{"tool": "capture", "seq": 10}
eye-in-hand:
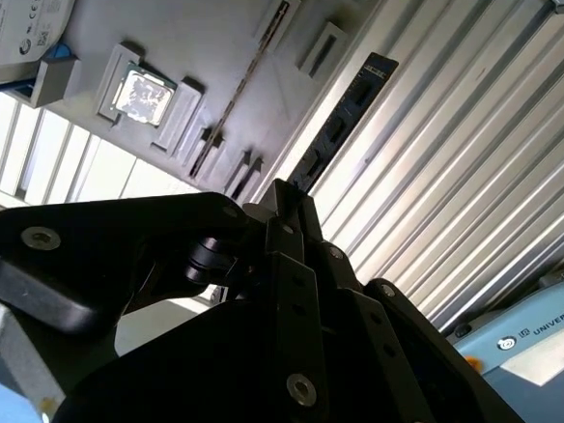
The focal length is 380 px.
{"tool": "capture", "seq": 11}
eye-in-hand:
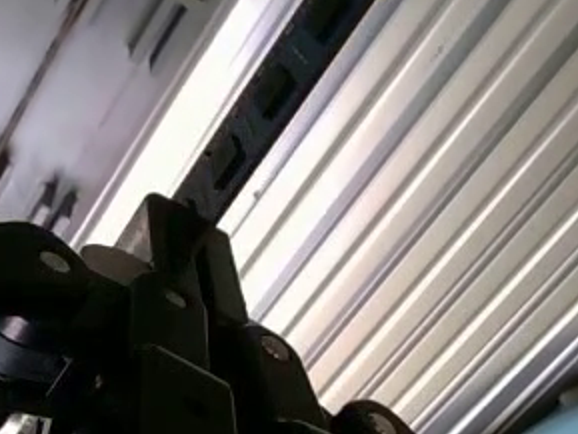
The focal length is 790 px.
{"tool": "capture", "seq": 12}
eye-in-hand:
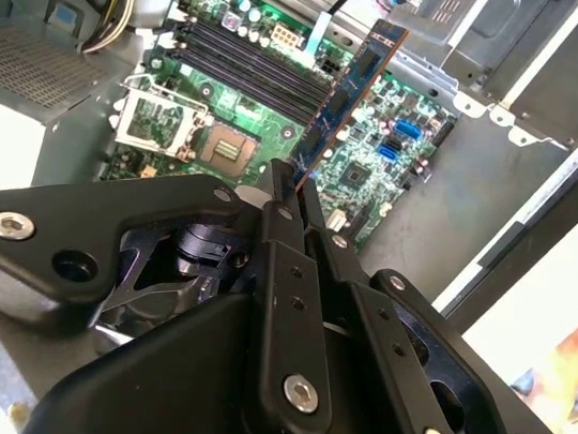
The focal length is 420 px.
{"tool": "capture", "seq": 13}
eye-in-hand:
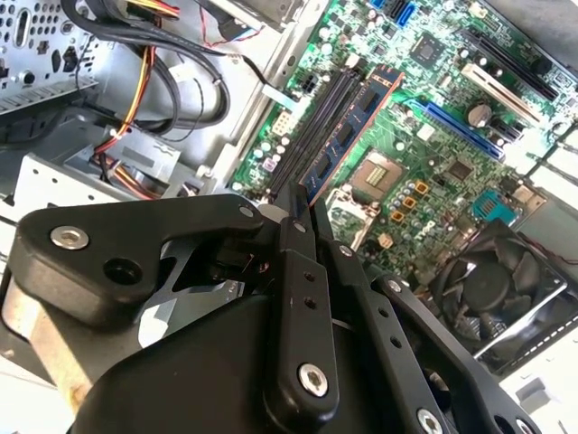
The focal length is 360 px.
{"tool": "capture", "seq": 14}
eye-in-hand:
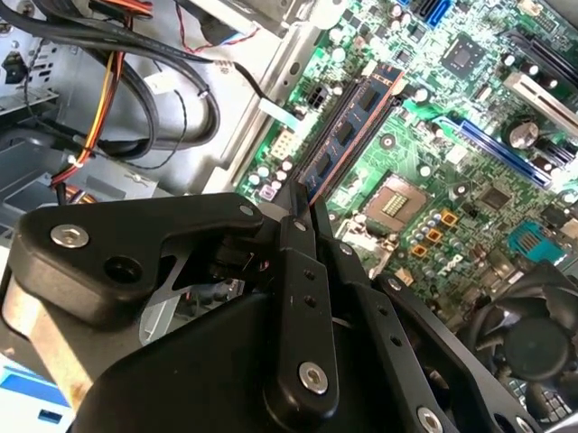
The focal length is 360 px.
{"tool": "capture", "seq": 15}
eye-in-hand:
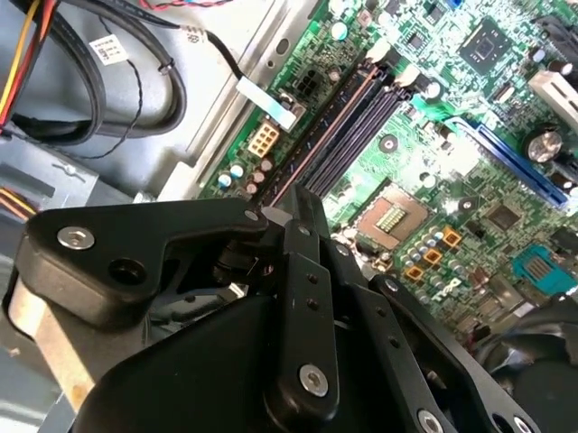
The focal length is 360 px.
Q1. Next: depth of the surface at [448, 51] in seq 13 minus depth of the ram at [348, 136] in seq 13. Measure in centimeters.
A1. 13.7

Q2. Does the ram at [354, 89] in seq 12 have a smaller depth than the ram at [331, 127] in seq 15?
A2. Yes.

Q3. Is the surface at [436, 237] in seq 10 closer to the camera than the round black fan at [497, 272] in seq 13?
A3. No.

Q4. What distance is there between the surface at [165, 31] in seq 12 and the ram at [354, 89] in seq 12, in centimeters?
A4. 21.7

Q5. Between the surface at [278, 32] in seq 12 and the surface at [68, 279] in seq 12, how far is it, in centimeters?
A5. 27.9

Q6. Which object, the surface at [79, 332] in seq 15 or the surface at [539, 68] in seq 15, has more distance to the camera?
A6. surface at [539, 68] in seq 15

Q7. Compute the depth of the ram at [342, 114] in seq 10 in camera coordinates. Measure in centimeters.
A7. 14.8

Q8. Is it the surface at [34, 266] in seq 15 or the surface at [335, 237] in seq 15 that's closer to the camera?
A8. surface at [34, 266] in seq 15

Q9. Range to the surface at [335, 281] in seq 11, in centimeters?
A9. 41.0

